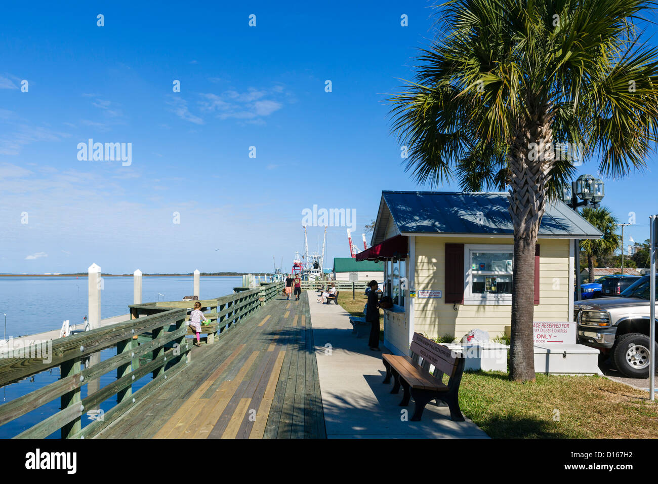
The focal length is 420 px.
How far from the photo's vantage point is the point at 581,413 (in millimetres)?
6129

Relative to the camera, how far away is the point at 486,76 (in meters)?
6.83

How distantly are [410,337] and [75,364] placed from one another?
6.89 meters

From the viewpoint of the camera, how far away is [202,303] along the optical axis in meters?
13.5

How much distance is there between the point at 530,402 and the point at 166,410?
17.8ft

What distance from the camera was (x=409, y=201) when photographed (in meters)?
11.1

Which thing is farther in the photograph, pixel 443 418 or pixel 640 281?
pixel 640 281

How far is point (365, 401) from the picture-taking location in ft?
21.5

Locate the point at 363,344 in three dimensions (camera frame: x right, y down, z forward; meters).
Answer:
(1.00, 2.97, 12.21)

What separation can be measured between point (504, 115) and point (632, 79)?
7.05ft

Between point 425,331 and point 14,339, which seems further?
point 14,339

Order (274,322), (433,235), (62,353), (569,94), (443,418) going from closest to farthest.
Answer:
(62,353)
(443,418)
(569,94)
(433,235)
(274,322)

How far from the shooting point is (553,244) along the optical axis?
10.1 m

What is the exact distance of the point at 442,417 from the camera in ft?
19.3

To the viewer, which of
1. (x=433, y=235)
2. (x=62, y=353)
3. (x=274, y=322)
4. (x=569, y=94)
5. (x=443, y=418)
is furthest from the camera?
(x=274, y=322)

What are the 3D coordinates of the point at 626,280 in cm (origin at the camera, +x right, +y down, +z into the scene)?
(1729, 222, 2447)

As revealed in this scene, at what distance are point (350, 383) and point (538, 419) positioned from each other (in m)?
3.14

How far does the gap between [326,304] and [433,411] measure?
22.2m

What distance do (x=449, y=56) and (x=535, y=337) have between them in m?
6.06

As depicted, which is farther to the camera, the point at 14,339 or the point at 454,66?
the point at 14,339

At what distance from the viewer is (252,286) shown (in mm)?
26266

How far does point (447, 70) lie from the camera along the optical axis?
8.12 meters

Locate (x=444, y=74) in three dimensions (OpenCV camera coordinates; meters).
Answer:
(2.25, -3.26, 8.20)
